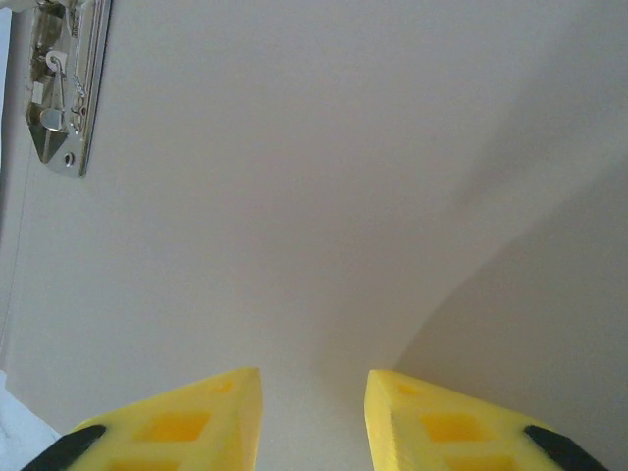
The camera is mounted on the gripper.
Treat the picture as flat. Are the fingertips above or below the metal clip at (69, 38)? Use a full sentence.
The fingertips appear below the metal clip at (69, 38) in the picture.

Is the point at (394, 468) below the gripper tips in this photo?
Yes.

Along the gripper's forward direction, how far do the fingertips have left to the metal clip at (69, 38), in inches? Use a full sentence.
Projected onto the approach axis, the distance from the fingertips to the metal clip at (69, 38) comes to 3.9 in.

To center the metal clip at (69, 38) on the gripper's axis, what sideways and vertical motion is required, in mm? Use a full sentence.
Aligning the claw with the metal clip at (69, 38) in the gripper's own frame takes 98 mm left and 80 mm up.

